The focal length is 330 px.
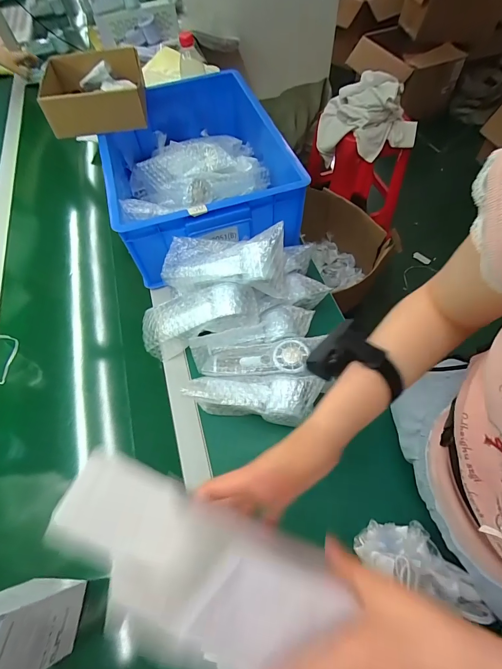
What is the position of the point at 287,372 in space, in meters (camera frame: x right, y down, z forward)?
(0.055, 0.058, 0.501)

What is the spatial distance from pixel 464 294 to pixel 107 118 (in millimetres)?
696

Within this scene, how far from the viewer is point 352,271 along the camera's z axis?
4.670 feet

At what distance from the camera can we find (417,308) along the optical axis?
0.327 metres

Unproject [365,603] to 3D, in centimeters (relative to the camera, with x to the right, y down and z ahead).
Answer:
(7.2, 16.8, 20.7)

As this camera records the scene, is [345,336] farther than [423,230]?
No

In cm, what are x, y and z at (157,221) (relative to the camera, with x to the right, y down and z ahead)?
(-15.4, -18.5, 54.3)

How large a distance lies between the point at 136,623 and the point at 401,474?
45.1cm

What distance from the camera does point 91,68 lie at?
712mm

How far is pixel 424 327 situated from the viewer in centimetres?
32.8

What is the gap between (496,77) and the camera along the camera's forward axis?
1.885m

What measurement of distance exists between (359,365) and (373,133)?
1219 mm

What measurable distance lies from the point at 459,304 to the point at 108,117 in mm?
694

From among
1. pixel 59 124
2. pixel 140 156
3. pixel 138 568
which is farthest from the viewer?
pixel 140 156

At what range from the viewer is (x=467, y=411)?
0.304 meters

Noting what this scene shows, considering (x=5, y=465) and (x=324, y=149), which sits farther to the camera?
(x=324, y=149)

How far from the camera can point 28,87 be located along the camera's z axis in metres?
1.100

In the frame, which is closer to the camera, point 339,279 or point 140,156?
point 140,156

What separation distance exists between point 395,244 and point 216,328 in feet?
2.953

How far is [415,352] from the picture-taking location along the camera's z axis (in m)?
0.335

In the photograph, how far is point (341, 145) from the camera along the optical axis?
1.234 meters

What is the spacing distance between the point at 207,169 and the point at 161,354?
401 mm

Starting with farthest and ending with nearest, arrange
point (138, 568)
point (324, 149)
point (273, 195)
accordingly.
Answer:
1. point (324, 149)
2. point (273, 195)
3. point (138, 568)
